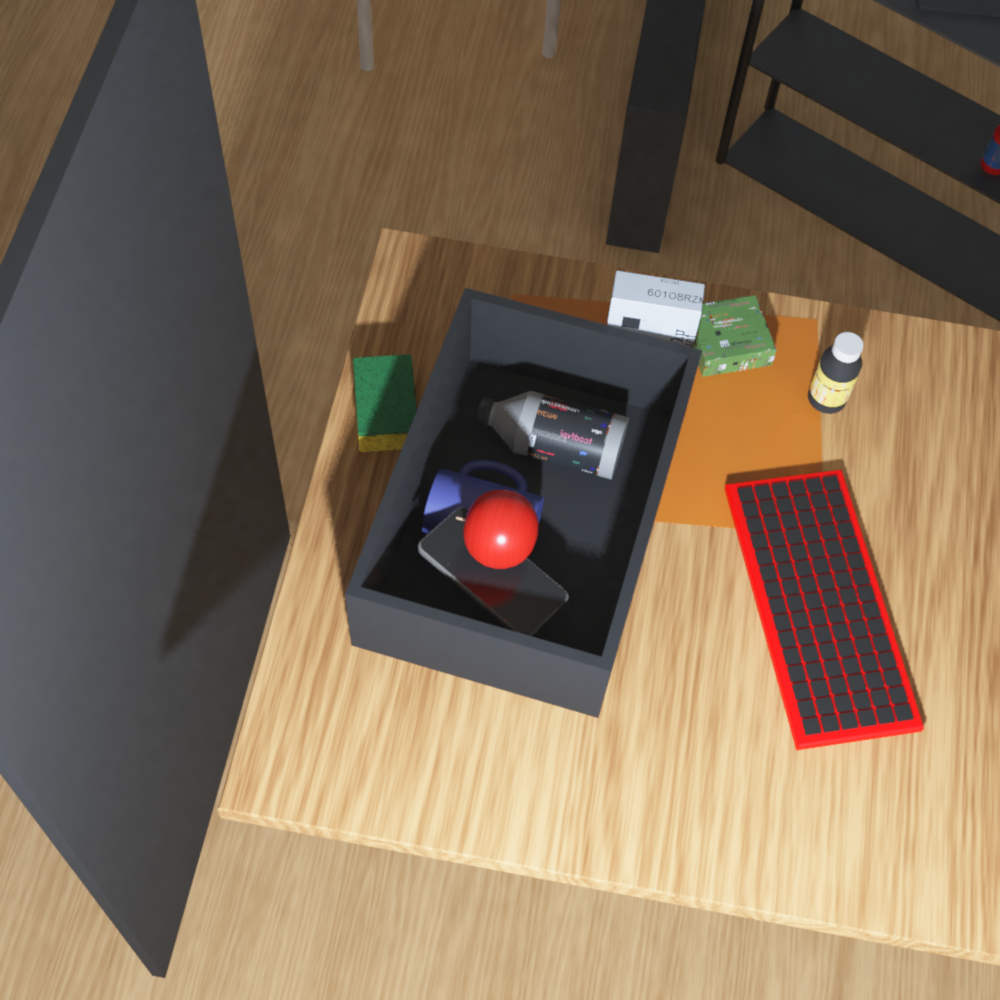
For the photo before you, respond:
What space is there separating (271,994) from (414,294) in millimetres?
1087

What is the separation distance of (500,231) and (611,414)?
1386mm

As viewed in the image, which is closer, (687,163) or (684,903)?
(684,903)

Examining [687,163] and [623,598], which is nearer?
[623,598]

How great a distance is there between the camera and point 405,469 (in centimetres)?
149.9

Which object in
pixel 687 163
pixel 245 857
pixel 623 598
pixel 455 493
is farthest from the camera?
pixel 687 163

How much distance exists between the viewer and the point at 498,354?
5.508ft

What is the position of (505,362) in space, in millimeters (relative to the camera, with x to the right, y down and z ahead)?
(6, -153, 1688)

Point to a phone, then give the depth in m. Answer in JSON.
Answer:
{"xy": [494, 587], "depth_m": 1.486}

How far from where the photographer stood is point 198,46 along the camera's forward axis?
1.591 meters

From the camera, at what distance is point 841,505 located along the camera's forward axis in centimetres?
162.0

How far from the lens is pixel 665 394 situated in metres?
1.650

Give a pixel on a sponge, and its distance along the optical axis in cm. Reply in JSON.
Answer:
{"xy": [384, 401], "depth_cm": 163.4}

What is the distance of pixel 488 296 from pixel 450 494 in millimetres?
224

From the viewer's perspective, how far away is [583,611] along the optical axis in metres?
1.559

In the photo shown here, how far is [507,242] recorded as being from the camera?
114.43 inches

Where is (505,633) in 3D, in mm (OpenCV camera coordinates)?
(5, 125, 1416)

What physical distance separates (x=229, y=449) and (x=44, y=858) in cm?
73.8

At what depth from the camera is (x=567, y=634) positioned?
154.6 cm
